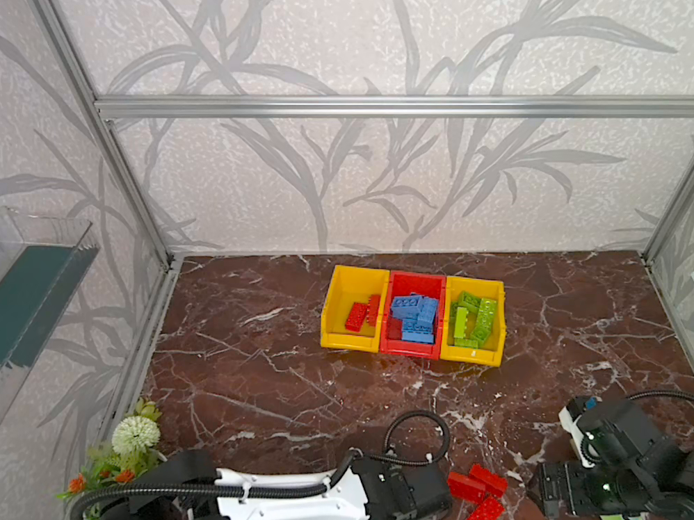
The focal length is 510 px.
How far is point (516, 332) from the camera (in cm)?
109.4
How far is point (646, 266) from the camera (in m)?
1.24
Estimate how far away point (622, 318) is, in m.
1.12
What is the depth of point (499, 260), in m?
1.23
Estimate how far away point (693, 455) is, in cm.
51.5
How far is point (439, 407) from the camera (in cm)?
97.8
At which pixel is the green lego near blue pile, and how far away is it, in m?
(486, 313), 1.090 m
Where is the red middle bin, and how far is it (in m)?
(403, 282), 1.076 m
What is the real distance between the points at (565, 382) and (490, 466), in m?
0.24
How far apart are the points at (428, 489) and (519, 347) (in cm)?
49.4
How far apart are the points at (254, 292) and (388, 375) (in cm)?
37.7
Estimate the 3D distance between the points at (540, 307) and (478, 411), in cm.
30.3
